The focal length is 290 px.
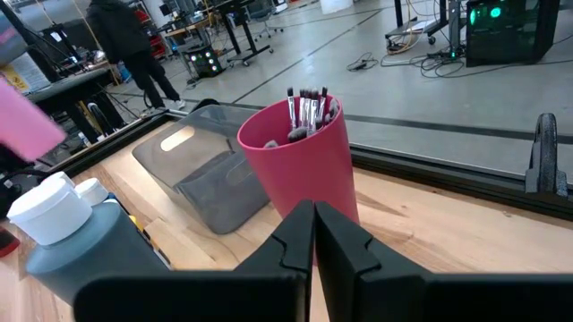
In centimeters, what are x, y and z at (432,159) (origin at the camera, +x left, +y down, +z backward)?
(-14.7, -0.3, -29.6)

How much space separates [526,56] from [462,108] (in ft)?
2.40

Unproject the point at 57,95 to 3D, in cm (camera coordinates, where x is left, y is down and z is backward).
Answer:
(74.6, -21.7, -93.9)

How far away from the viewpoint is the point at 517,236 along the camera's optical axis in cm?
22.0

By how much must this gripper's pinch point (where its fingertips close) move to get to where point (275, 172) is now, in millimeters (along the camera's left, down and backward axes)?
(19, -12, -82)

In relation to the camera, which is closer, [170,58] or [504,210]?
[504,210]

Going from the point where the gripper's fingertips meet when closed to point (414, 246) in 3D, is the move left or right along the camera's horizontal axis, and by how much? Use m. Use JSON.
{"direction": "right", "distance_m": 0.095}

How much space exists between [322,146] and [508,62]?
2659 millimetres

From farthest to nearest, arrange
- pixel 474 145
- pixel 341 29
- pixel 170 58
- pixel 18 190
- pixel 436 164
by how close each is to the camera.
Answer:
1. pixel 170 58
2. pixel 341 29
3. pixel 474 145
4. pixel 18 190
5. pixel 436 164

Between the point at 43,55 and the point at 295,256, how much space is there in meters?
1.43

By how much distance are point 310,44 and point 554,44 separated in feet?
9.39

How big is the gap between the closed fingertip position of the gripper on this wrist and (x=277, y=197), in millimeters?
104

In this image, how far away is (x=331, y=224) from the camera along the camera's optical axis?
83mm

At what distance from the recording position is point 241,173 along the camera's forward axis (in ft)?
1.00

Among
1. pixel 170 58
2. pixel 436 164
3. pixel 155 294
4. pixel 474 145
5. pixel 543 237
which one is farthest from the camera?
pixel 170 58

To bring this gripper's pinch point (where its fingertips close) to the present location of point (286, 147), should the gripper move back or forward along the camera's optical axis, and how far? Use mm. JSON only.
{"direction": "forward", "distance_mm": 68}

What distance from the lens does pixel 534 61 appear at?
2.06m

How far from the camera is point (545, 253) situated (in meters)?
0.20

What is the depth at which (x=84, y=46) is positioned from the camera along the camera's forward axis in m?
5.12

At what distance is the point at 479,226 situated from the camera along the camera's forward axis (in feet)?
0.78

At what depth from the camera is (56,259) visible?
159 millimetres

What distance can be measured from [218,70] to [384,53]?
257.0 centimetres

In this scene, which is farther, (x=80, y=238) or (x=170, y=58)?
(x=170, y=58)

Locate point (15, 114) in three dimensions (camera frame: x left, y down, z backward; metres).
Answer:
(0.318, -0.055, -0.339)

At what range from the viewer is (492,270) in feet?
0.67

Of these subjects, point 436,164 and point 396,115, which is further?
point 396,115

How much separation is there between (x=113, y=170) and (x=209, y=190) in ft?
1.35
